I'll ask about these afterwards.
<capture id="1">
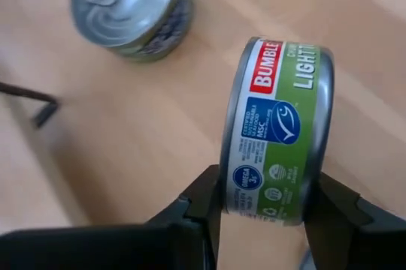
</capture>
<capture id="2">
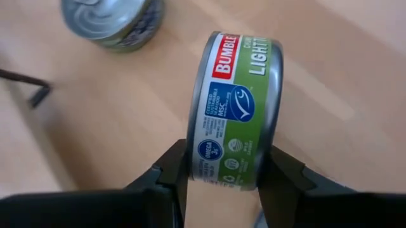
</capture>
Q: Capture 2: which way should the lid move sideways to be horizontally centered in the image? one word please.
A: right
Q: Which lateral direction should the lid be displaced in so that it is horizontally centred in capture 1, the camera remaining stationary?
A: right
